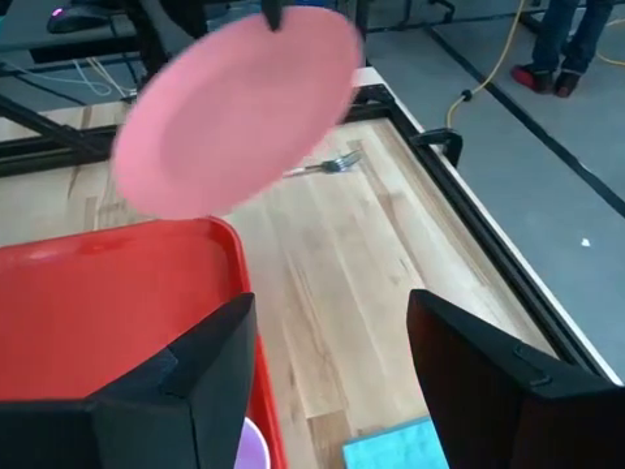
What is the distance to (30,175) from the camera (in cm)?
63.8

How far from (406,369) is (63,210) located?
0.512m

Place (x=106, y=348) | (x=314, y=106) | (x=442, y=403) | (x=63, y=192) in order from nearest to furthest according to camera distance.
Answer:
(x=442, y=403) < (x=314, y=106) < (x=106, y=348) < (x=63, y=192)

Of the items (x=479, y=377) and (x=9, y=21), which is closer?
(x=479, y=377)

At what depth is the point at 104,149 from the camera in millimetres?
657

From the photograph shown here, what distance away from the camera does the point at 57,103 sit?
226.1cm

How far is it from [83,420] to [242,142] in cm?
32.5

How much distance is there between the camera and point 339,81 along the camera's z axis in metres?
0.335

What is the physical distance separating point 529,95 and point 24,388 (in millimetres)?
2753

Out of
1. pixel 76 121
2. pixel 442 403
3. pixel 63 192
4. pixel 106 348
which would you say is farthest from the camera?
pixel 76 121

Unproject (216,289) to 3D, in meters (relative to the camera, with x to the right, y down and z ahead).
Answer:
(-0.115, 0.066, 0.500)

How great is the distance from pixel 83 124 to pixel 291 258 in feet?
1.575

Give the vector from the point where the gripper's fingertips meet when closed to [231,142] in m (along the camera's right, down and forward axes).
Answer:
(-0.072, -0.095, 0.238)

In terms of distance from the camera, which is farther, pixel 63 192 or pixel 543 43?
pixel 543 43

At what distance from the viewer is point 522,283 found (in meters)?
0.510

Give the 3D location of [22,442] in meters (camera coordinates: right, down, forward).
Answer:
(-0.025, 0.018, 0.034)

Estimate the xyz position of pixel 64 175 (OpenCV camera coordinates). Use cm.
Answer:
(-39.0, -9.3, 64.0)

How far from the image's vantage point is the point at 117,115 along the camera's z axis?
74.8 cm

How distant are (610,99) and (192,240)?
275.4 centimetres

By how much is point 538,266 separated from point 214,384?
178.6 cm

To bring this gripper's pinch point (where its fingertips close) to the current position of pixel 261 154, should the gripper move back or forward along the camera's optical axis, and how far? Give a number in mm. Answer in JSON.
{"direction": "forward", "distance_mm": 222}

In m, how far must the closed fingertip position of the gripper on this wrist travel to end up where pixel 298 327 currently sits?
0.374

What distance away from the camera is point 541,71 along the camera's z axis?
2.500 meters

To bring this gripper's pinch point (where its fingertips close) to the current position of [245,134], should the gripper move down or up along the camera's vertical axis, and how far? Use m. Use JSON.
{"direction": "up", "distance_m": 0.101}

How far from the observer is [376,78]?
83.1cm

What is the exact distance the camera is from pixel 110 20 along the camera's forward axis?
2.807ft
